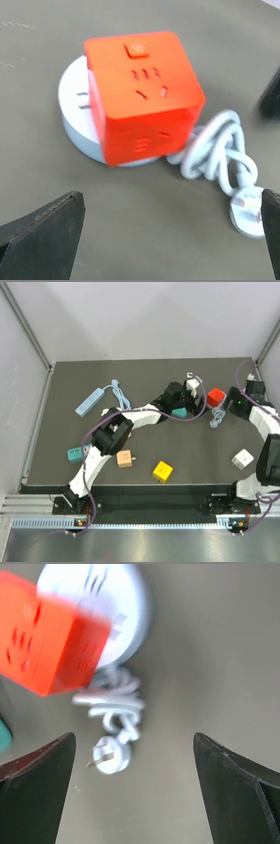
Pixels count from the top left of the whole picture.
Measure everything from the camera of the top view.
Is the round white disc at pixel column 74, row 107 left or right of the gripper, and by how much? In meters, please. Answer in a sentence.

Measured left/right from the fingertips, the round white disc at pixel column 74, row 107 sits 0.070 m left.

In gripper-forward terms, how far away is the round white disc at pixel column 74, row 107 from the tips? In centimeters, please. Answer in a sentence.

Ignoring sideways offset, the round white disc at pixel column 74, row 107 is ahead of the fingertips along the tool axis by 9.0 cm.

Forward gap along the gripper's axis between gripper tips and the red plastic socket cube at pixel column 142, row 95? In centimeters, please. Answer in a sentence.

Ignoring sideways offset, the red plastic socket cube at pixel column 142, row 95 is ahead of the fingertips along the tool axis by 5.6 cm.

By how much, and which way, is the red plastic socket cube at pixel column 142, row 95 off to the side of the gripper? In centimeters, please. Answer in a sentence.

I need to move sideways to line up with the red plastic socket cube at pixel column 142, row 95, and the move is 1.7 cm left.

